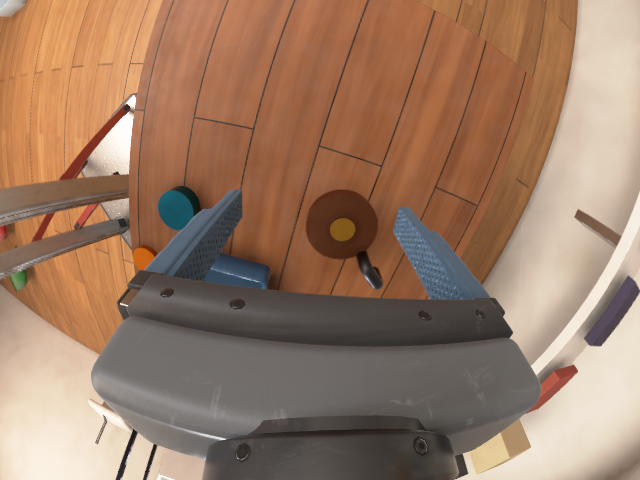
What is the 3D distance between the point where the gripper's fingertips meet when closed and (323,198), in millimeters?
125

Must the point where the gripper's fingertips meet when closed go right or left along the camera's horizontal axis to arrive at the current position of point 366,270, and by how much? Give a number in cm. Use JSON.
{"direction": "right", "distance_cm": 6.2}

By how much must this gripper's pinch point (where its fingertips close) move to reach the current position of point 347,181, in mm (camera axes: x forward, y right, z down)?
(176, 42, -66)

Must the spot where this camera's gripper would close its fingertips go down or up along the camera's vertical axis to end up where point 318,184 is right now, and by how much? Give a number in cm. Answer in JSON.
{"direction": "up", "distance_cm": 6.1}

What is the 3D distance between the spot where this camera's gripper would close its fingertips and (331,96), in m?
0.214

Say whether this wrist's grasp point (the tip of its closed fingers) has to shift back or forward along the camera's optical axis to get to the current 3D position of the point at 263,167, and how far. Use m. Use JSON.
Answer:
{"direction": "forward", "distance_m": 0.163}

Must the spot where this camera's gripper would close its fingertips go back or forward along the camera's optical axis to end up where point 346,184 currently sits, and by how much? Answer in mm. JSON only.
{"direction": "forward", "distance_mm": 178}

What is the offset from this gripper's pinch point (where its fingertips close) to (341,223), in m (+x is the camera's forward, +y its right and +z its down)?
(0.133, 0.028, 0.002)

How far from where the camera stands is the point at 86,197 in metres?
0.473

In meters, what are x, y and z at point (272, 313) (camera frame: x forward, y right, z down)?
(0.070, -0.014, 0.021)

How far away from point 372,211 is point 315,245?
0.093 m

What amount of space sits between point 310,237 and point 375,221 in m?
0.092

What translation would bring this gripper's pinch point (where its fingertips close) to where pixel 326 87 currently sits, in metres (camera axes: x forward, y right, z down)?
(0.110, 0.009, -0.191)

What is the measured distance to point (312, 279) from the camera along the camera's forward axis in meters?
0.466

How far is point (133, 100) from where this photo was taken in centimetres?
72.5

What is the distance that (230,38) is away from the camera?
27.4cm

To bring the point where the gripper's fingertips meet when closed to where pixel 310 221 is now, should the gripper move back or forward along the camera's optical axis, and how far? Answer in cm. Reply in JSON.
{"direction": "forward", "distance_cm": 13.6}

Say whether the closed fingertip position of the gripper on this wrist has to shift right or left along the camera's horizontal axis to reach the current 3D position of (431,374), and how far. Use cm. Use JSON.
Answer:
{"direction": "right", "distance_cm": 2.8}

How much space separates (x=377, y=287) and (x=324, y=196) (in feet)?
0.476

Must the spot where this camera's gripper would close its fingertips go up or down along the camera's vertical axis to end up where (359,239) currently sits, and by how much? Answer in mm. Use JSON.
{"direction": "down", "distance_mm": 23}
